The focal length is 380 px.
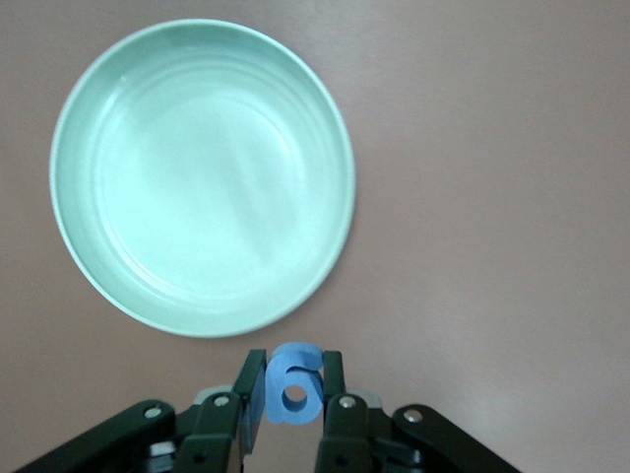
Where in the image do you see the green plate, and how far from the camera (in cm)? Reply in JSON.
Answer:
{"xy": [202, 176], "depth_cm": 26.3}

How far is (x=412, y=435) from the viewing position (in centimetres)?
10.2

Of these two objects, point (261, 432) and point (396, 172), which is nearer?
point (396, 172)

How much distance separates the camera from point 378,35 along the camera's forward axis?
0.25 metres

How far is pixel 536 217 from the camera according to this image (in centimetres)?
25.1

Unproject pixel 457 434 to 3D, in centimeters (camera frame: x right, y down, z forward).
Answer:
(3.7, 5.2, 10.2)

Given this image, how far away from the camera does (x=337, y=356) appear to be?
154 mm

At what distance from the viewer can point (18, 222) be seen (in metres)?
0.28

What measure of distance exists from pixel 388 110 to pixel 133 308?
0.705ft

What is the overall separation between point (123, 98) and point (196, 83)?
0.05 meters

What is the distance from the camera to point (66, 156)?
25.2 centimetres

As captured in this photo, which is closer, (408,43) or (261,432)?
(408,43)

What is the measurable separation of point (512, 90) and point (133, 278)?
0.929 ft

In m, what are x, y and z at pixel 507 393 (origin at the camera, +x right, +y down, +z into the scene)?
(0.133, 0.107, 0.265)

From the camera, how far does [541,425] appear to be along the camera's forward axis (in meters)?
0.27

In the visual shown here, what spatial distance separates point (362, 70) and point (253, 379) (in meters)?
0.20

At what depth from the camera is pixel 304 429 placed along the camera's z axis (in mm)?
282
